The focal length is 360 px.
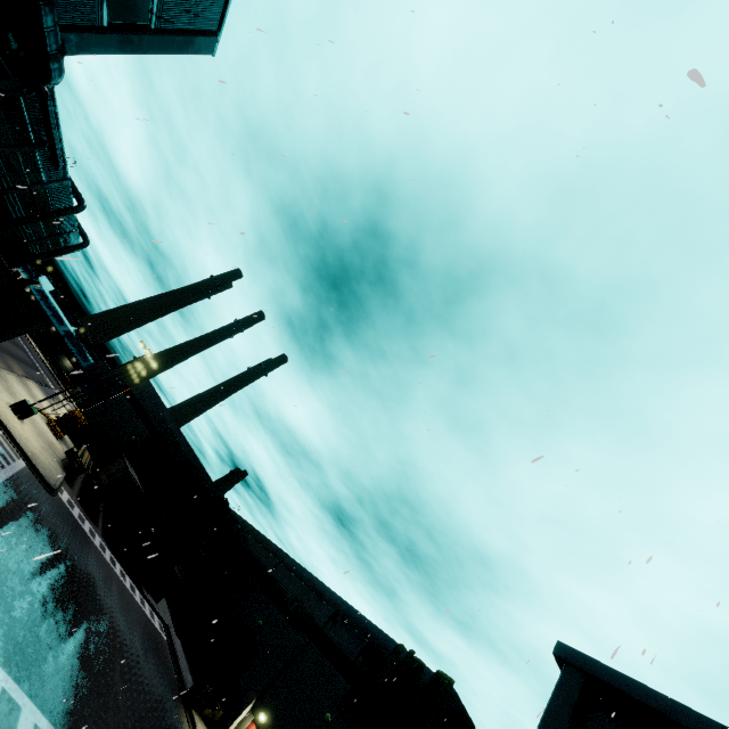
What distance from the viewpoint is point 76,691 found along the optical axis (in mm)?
12633

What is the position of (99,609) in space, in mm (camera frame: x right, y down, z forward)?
(-14168, 13132, 19500)

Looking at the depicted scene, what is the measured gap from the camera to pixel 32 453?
24969mm

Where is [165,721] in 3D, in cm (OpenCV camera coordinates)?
(-1005, 1806, 1844)

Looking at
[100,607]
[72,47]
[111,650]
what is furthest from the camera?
[100,607]

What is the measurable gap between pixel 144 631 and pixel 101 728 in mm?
14439

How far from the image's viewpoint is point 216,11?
44.6 feet

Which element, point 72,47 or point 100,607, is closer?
point 72,47

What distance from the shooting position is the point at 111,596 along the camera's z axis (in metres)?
22.8

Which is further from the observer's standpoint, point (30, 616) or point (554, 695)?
point (554, 695)

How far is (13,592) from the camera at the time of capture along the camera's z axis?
12758 millimetres

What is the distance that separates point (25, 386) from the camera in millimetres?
38969

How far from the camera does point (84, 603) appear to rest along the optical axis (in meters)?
18.2

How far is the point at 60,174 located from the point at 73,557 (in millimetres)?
45847

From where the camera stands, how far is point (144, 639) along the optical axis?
77.5 feet

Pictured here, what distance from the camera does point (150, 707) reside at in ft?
58.3

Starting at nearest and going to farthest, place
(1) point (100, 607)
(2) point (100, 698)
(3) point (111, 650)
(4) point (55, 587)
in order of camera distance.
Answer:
(2) point (100, 698) → (4) point (55, 587) → (3) point (111, 650) → (1) point (100, 607)

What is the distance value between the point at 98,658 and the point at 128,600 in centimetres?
1195

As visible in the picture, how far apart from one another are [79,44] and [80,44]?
0.03 m

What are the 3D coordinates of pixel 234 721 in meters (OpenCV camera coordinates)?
(-8.26, 22.61, 23.08)

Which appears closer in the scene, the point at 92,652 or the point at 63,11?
the point at 63,11

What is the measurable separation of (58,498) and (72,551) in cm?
632

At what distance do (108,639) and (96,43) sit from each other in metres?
25.5
